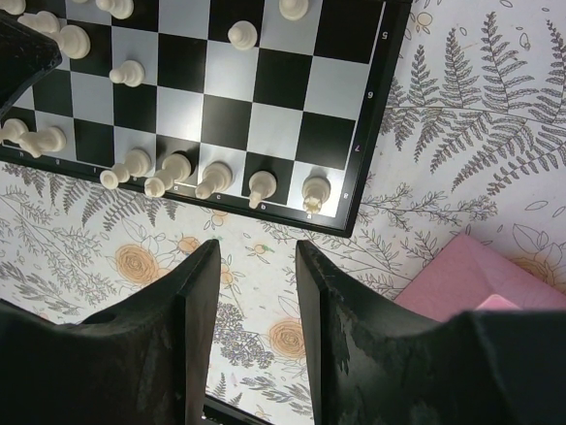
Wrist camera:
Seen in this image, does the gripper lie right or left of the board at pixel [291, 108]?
Left
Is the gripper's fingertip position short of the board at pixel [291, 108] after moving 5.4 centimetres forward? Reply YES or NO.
YES
